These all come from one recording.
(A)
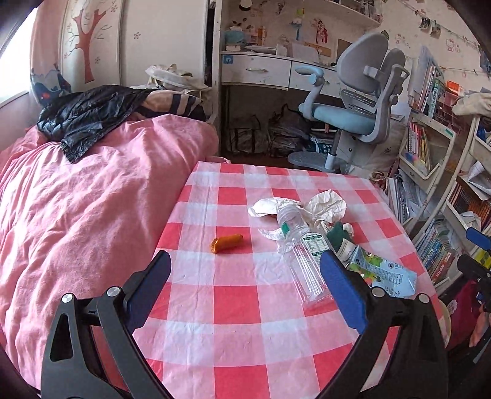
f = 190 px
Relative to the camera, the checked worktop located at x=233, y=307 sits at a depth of 21.0 cm.
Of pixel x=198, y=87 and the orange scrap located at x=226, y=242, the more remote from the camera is pixel x=198, y=87.
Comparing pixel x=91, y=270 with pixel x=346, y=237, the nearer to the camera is pixel x=91, y=270.
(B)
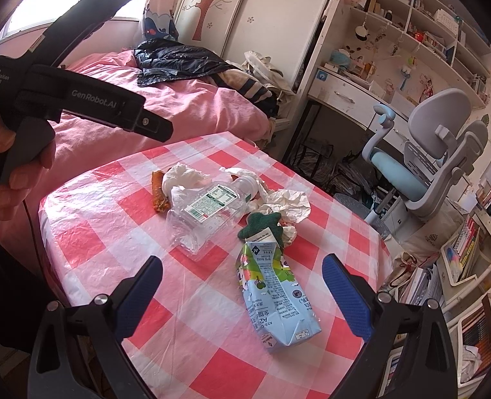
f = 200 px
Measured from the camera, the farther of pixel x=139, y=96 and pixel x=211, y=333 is pixel x=211, y=333.
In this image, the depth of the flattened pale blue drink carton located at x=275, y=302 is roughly 18.1 cm.
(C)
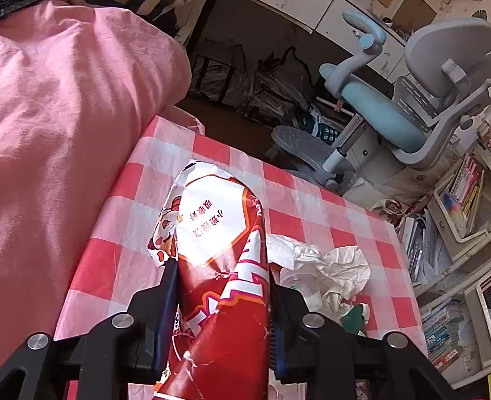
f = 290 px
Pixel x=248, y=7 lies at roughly 131.2 cm from the camera.
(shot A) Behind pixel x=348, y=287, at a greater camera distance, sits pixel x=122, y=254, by 14.8 cm.
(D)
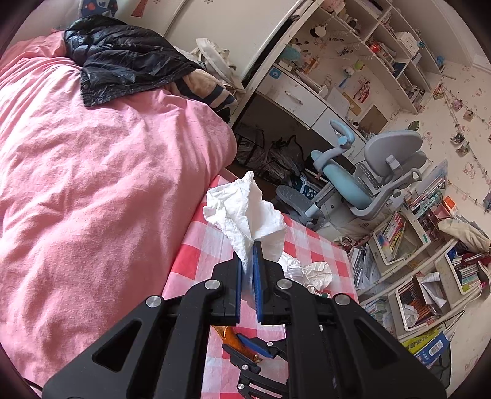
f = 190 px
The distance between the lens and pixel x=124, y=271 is 17.5 cm.
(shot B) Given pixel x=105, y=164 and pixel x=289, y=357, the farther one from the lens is pixel x=105, y=164.
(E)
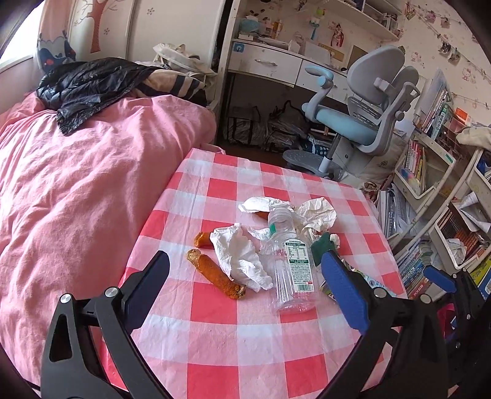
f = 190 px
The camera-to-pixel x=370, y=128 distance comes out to 63.9 cm.
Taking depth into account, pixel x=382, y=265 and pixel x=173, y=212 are 42.7 cm apart.
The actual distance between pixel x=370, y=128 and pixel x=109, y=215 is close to 91.0 cm.
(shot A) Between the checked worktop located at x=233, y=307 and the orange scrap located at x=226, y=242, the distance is 9.8 cm.
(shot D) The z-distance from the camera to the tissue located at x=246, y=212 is 12.4 cm.
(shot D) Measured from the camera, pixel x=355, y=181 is 78.5 cm away.
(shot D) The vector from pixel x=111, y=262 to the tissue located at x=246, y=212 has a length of 16.8 cm.
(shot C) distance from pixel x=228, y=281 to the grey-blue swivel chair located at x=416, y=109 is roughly 85.2 cm
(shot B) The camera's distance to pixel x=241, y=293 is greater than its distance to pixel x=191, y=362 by 8.0 cm.
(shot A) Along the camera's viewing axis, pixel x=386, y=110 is 55.5 cm out.
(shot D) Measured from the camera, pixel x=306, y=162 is 173.1 cm away.
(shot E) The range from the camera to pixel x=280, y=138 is 143.5 cm.
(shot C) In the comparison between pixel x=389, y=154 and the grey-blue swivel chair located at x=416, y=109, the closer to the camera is the grey-blue swivel chair located at x=416, y=109.
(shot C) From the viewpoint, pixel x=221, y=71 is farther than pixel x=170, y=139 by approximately 90.8 cm.
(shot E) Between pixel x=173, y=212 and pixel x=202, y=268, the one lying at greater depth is pixel x=173, y=212.
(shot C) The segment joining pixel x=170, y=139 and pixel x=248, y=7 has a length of 135.0 cm.
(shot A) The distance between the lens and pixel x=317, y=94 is 68.1 cm.
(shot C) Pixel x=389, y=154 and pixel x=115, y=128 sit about 105.3 cm from each other.
